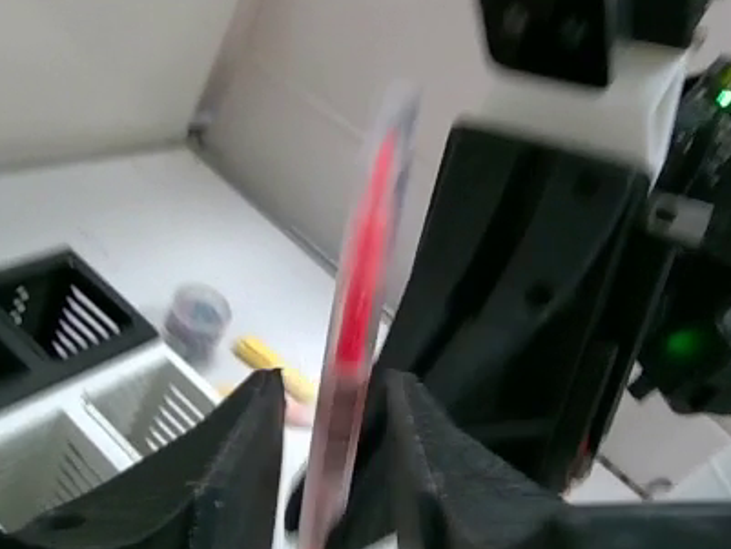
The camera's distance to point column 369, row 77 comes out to 94.1 cm.
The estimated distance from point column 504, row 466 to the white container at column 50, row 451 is 43.4 cm.
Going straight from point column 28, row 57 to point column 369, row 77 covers 40.7 cm.
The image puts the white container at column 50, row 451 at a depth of 45.4 cm.
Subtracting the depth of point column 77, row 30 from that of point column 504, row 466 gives -68.1 cm.
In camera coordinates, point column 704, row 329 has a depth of 28.5 cm.
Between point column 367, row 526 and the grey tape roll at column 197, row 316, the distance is 56.7 cm.
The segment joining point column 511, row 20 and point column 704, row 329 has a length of 15.6 cm.
